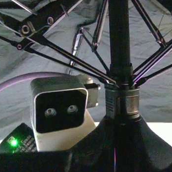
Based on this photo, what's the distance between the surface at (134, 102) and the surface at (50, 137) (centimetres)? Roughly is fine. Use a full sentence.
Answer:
A straight line from the surface at (134, 102) to the surface at (50, 137) would be 9 cm long.
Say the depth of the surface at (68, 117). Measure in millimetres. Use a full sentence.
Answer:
The z-distance from the camera to the surface at (68, 117) is 184 mm.
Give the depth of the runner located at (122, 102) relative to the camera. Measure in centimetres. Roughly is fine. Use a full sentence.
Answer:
Relative to the camera, the runner located at (122, 102) sits at a depth of 12 cm.
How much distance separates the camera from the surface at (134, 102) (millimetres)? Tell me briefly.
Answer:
The surface at (134, 102) sits 123 mm from the camera.
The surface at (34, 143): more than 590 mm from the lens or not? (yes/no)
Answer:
no
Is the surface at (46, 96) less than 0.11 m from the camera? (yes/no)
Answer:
no
